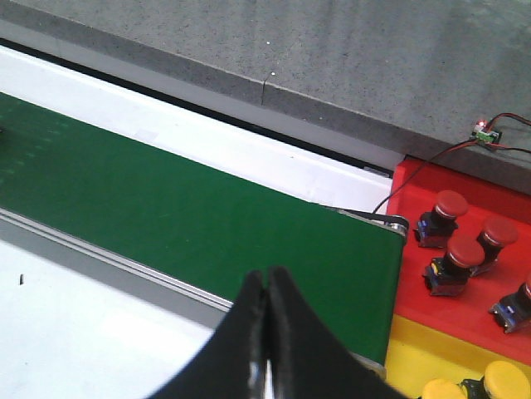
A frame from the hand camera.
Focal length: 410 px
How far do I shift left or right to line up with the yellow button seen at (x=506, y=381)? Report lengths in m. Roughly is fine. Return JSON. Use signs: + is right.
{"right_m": 0.20}
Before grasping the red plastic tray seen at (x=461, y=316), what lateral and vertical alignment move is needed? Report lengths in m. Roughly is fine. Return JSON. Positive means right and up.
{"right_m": 0.22, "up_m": -0.23}
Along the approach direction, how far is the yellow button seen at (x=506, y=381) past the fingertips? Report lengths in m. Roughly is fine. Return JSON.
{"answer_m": 0.17}
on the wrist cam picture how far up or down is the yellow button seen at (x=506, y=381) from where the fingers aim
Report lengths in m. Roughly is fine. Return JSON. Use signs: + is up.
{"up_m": -0.20}
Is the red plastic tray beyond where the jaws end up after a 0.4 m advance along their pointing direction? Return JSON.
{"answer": false}
